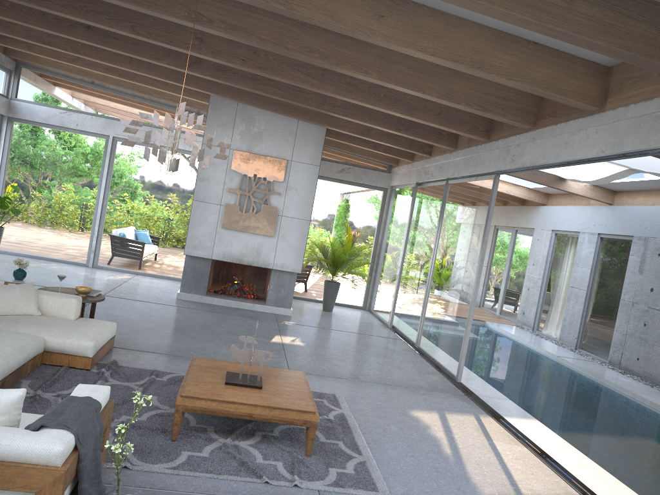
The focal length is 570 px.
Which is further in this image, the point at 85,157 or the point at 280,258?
the point at 85,157

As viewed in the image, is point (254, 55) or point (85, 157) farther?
point (85, 157)

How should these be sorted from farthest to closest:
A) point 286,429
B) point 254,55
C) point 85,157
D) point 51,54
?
point 85,157 > point 51,54 > point 254,55 > point 286,429

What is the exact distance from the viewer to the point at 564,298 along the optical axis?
1277cm

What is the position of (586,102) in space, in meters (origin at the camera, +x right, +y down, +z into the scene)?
(2.22, -1.26, 4.95)

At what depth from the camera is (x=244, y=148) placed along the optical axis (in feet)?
32.1

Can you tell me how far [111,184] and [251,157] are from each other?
11.7 feet

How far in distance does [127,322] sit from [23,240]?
17.6 ft

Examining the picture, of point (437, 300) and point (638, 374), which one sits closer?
point (437, 300)

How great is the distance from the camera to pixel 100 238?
11.6 m

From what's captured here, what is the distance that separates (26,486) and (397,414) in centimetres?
371

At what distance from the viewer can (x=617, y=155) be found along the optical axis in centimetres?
478

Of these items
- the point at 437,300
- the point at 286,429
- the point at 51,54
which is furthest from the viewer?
the point at 51,54

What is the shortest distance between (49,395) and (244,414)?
5.47ft

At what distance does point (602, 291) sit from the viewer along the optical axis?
1149 cm

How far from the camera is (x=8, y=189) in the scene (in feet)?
35.1

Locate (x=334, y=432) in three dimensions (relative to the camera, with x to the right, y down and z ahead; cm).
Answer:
(4, 157, 487)

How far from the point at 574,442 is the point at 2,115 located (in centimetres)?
1128

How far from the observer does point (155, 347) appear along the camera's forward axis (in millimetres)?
6513

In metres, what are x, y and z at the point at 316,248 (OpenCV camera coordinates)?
(-0.30, 0.02, 12.25)

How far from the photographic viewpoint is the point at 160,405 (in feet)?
15.6

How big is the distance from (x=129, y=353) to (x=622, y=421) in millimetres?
6002

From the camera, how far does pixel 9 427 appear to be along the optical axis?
283 cm
